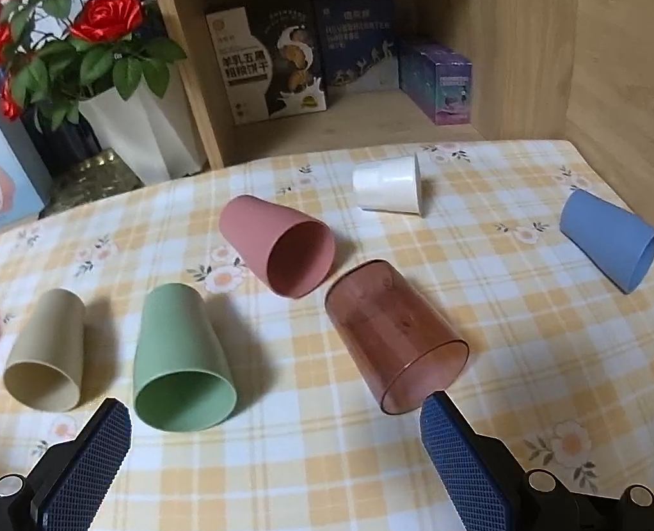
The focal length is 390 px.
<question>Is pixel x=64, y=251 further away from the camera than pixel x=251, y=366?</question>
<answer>Yes.</answer>
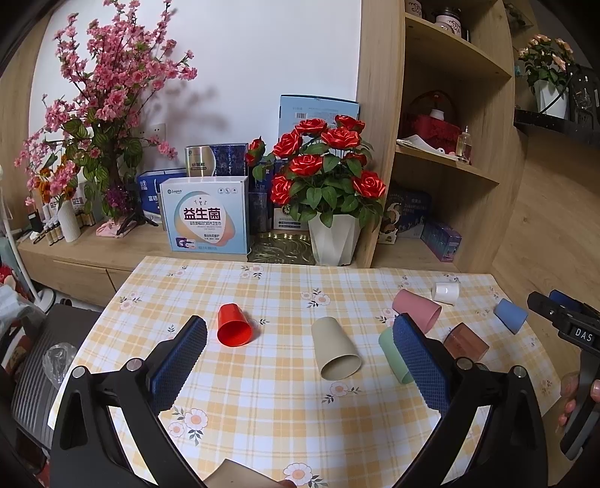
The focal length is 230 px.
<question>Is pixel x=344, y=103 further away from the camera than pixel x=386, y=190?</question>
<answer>Yes.</answer>
